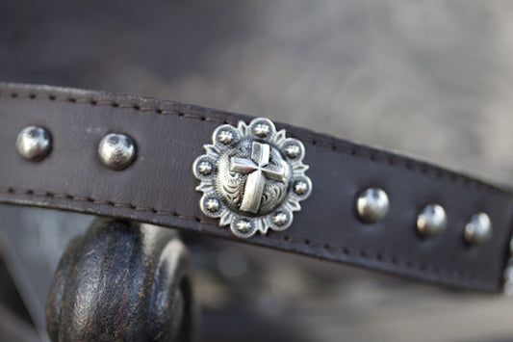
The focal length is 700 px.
- Width of the metal hardware at column 252, row 177 please. (Unit: centimeters) Leave out the unit.
= 2.9
- What's the depth to the engraved metal cross at column 256, row 174 (centimeters)? Leave out the unit.
= 18.3
- How wide is the engraved metal cross at column 256, row 174, so I know how far to open the claw (centimeters)? Leave out the unit.
= 1.5
